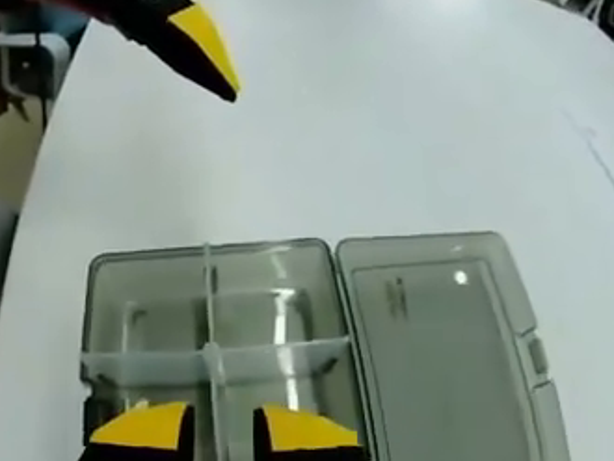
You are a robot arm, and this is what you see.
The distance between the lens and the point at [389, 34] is 16.9 inches.
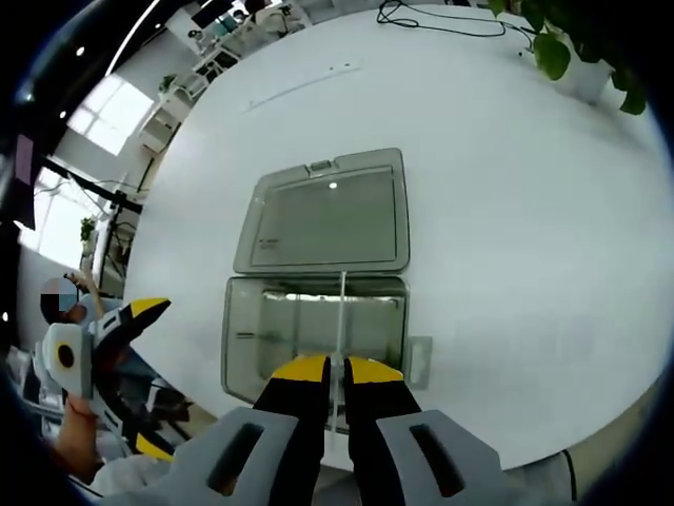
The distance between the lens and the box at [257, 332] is 8.6 inches.
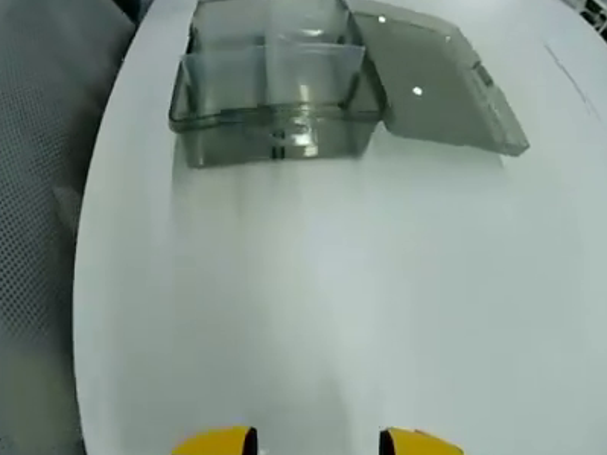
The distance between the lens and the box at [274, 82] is 7.9 inches.
